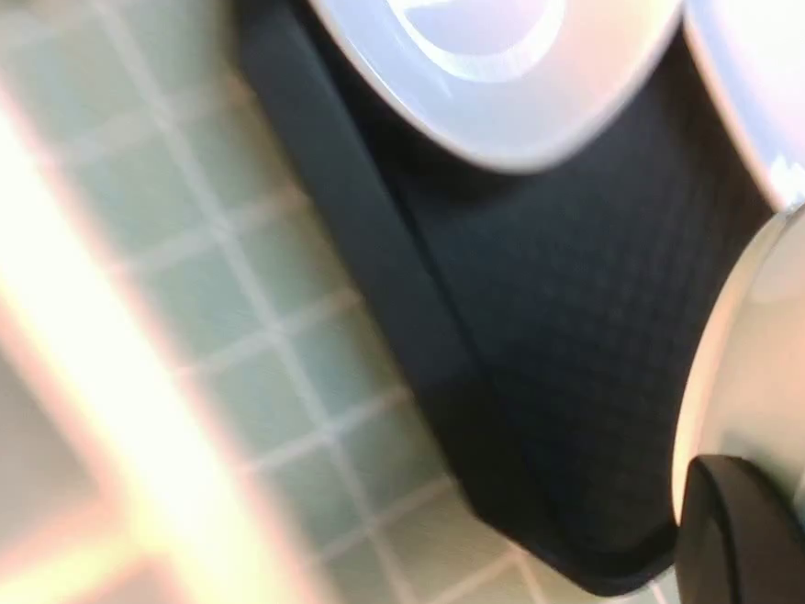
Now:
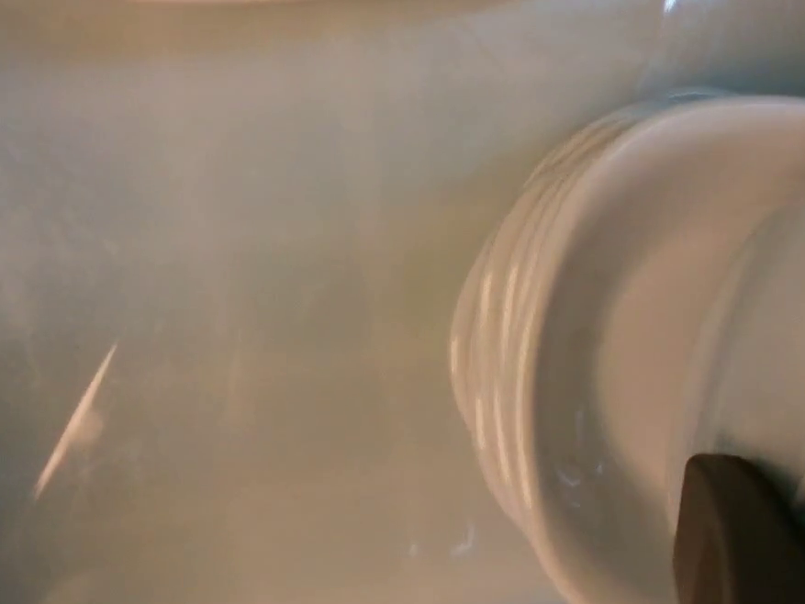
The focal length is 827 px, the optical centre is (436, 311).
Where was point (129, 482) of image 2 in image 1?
out of view
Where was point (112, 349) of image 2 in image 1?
out of view
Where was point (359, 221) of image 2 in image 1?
out of view
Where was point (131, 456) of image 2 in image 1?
out of view
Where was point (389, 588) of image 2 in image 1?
out of view
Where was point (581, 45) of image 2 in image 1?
out of view
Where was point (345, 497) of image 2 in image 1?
out of view
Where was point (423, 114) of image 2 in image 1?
out of view
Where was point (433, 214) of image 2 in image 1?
out of view
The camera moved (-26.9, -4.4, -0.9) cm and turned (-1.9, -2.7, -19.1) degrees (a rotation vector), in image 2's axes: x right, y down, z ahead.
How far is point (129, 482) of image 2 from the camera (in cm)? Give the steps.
In image 1: out of view, so can't triangulate
Estimated depth ≈ 23.1 cm
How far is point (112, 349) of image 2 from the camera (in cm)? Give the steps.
In image 1: out of view, so can't triangulate
Estimated depth ≈ 22.3 cm
